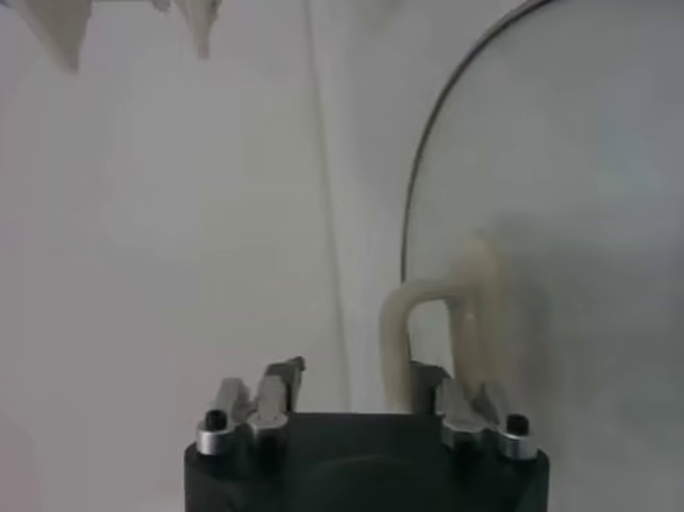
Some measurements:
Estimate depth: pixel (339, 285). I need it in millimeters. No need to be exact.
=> 556 mm
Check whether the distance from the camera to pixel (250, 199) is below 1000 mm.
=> yes
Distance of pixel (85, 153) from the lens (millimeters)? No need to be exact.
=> 507 mm
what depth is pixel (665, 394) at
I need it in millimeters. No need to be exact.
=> 154 mm
